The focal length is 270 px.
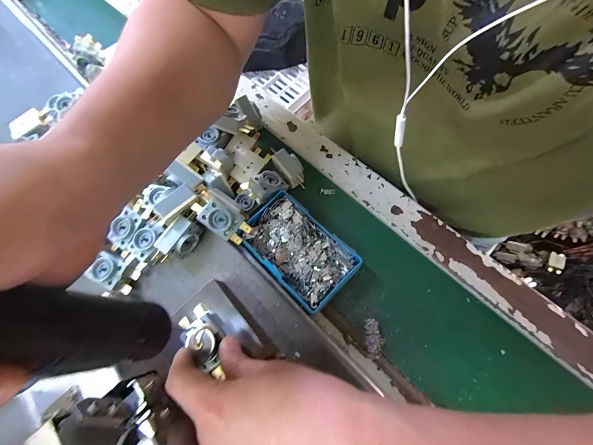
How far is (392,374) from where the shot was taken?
248 mm

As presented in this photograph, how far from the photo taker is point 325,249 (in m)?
0.280

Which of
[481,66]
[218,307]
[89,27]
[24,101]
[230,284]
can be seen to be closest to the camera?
[481,66]

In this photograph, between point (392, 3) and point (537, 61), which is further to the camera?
point (392, 3)

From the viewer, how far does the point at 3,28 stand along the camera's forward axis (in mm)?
430

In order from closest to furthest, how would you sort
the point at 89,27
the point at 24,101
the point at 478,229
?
the point at 478,229 → the point at 24,101 → the point at 89,27

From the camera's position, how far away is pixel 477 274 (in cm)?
26.5

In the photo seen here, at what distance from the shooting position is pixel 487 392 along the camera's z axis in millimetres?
232

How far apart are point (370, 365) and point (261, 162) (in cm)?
23.9

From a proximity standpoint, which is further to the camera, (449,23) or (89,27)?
(89,27)

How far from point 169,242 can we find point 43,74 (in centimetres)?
36.1

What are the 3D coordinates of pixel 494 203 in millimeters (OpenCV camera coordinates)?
(196, -19, 270)

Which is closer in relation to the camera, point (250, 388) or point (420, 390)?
point (250, 388)

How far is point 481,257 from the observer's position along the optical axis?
0.270m

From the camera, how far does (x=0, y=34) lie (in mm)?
423

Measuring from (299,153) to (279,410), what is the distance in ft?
0.879

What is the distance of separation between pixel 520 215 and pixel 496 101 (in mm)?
127

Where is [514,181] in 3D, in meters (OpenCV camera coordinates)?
(0.190, -0.036, 0.239)

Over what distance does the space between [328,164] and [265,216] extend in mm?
100

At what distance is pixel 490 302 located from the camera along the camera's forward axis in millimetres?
255

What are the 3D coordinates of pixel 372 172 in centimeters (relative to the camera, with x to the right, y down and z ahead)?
(8.8, -5.7, 31.4)

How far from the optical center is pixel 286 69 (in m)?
0.655
